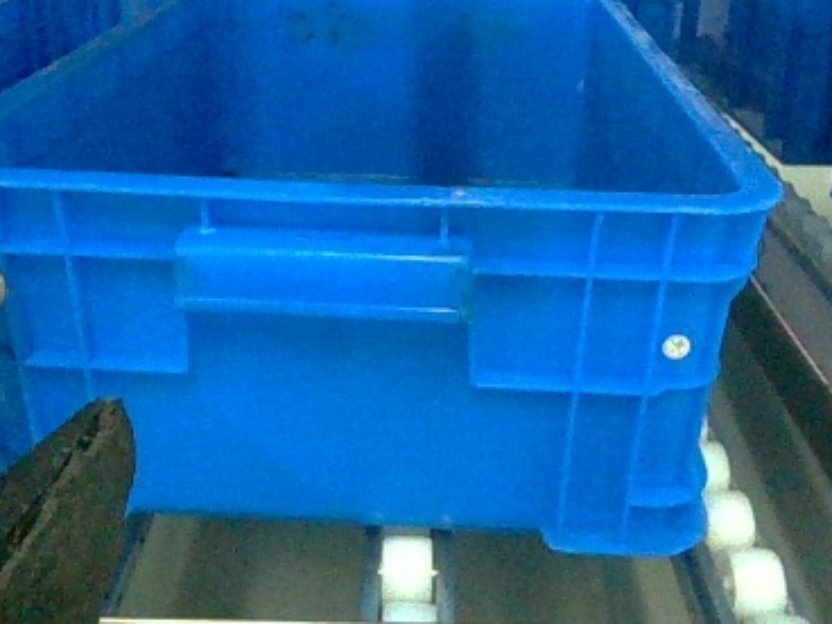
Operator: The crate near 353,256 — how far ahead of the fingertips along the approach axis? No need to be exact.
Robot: 18 cm
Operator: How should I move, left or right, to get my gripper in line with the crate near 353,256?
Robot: left
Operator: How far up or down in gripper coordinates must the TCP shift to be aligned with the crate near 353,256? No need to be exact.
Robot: down: 9 cm
